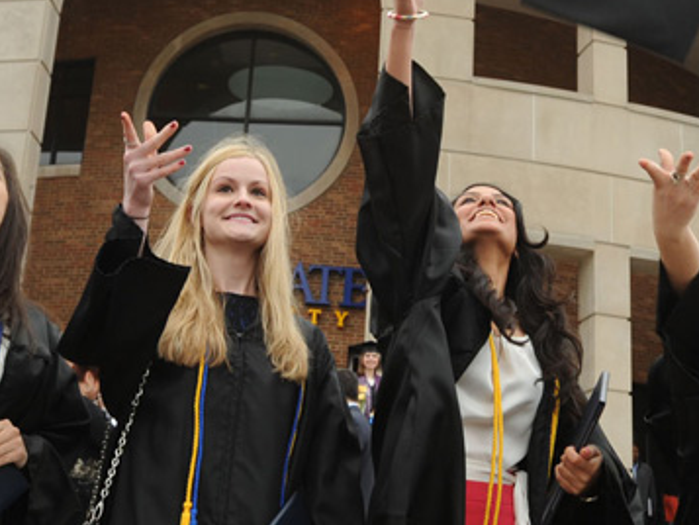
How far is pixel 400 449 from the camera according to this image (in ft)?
8.13

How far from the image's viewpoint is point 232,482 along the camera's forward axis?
253 centimetres

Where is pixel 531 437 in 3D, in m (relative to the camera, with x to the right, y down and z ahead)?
(0.56, 0.54, 3.01)

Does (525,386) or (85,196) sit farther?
(85,196)

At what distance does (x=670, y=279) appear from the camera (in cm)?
279

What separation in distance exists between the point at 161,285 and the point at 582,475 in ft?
4.23

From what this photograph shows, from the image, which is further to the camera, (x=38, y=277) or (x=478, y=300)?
(x=38, y=277)

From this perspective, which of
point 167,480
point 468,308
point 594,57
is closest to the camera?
point 167,480

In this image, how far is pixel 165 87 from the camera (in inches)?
645

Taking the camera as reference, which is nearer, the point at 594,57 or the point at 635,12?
the point at 635,12

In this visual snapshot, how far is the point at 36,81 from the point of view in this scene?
13.1 meters

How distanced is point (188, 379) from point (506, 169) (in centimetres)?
1096

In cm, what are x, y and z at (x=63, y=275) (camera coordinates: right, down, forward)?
(-457, 21, 1568)

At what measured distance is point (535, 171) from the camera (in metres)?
13.3

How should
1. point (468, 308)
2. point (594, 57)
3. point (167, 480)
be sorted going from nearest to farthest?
point (167, 480)
point (468, 308)
point (594, 57)

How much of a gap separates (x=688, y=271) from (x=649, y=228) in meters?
11.4

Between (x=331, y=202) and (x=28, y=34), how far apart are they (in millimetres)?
5077

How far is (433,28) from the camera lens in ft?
44.1

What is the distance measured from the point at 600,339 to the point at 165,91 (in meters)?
8.27

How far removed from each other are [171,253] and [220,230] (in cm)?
18

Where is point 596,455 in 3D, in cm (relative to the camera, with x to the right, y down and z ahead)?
(69, 54, 270)

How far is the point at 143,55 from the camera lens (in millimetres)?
16496

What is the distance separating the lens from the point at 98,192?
16.0 metres
